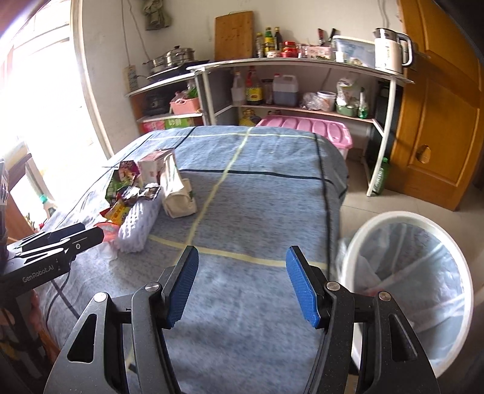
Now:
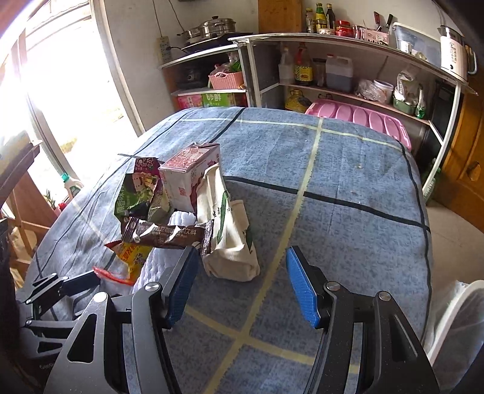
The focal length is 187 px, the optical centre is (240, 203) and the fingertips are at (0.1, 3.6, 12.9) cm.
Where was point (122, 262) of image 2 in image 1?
[110, 224]
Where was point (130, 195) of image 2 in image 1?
[117, 184]
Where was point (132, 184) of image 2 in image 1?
[118, 176]
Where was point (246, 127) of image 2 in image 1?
[195, 140]
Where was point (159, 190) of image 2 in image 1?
[136, 179]
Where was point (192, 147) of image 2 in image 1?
[157, 150]
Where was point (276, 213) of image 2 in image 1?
[208, 182]
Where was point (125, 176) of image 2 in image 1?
[113, 172]
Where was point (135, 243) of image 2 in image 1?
[123, 203]
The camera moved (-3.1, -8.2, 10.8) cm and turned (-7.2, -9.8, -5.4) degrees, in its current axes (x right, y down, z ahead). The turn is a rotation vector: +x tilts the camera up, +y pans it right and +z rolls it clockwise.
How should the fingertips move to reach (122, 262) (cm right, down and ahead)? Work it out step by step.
Same point in image 1: (110, 224)
Lens distortion: too large to triangulate
Depth by eye ~ 17.4 cm
Right of the camera ~ -13.5 cm
Down from the camera ~ 6.6 cm
From the fingertips = (right, down, depth) - fingertips = (-13.5, 6.6, 17.4) - (0.1, 3.6, 12.9) = (-13.6, 3.0, 4.5) cm
Between the fingers? no
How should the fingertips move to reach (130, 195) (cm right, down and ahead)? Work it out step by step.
Same point in image 1: (117, 184)
Lens distortion: too large to triangulate
Depth by eye ~ 20.4 cm
Right of the camera ~ -13.7 cm
Down from the camera ~ -1.0 cm
From the fingertips = (right, down, depth) - fingertips = (-13.7, -1.0, 20.4) - (0.1, 3.6, 12.9) = (-13.8, -4.6, 7.5) cm
Between the fingers? no
